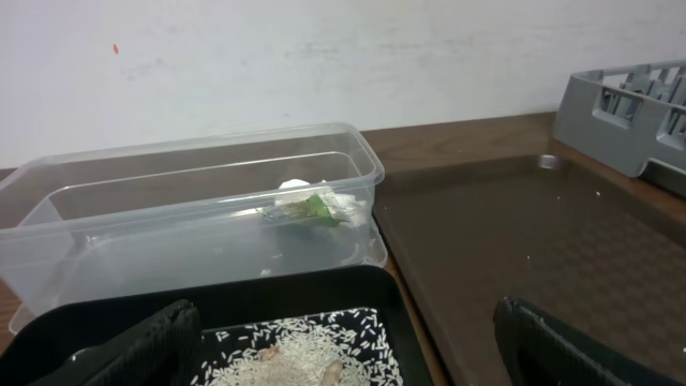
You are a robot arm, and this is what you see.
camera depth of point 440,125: 62.5 cm
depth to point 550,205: 40.5 cm
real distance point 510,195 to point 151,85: 52.6 cm
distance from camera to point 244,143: 36.7 cm
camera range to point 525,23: 57.3 cm
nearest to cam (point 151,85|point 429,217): Point 429,217
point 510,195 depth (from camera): 42.5 cm
